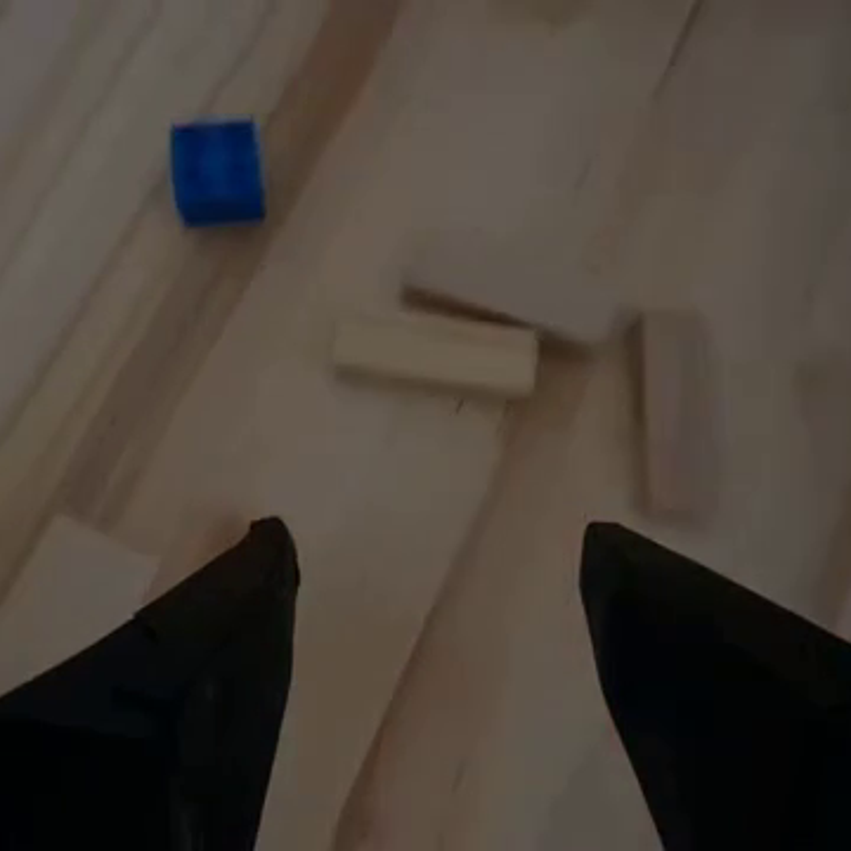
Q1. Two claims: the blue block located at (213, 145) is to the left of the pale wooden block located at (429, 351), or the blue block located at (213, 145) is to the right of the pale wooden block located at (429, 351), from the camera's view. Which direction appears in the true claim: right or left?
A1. Left

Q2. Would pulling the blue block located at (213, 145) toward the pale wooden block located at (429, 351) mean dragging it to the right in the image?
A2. Yes

